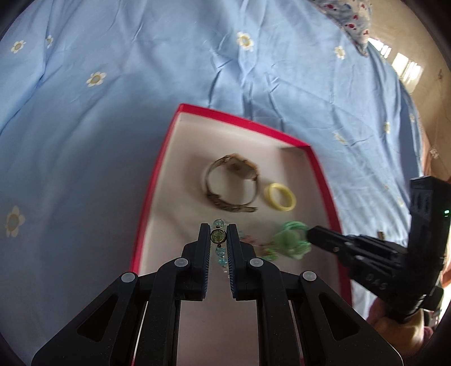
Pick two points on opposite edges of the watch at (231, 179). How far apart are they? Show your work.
Physical span ≈ 6.2 cm
Opposite edges: (231, 212), (232, 153)
Span in the image = √((232 − 231)² + (212 − 153)²) = 59 px
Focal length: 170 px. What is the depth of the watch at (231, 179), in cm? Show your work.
Depth = focal length × physical span ÷ span in the image = 170 × 6.2 ÷ 59 = 17.9 cm
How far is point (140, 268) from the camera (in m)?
0.112
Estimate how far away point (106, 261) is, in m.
0.117
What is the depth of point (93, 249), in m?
0.120
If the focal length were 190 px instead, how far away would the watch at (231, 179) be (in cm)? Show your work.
Depth = focal length × physical span ÷ span in the image = 190 × 6.2 ÷ 59 = 20.0 cm
